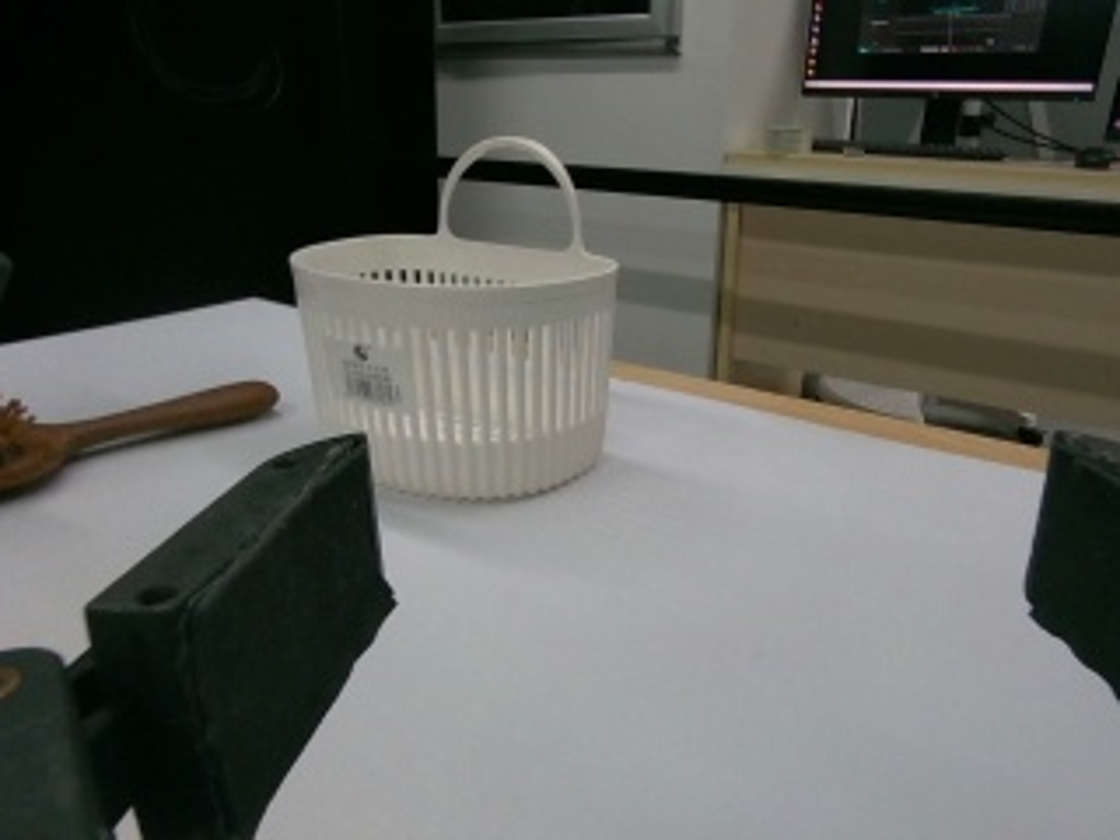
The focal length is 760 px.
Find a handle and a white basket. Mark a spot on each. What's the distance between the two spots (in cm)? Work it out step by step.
Handle: at (488, 145), depth ≈ 38.9 cm
White basket: at (456, 327), depth ≈ 31.0 cm
Gap across the image ≈ 10.3 cm
Depth gap = 38.9 - 31.0 = 7.9 cm
Total distance = √(gap across the image² + depth gap²) = √(10.3² + 7.9²) = 13.0 cm
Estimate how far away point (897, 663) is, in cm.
25.0
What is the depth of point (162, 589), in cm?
6.3
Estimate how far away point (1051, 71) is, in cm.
149.6
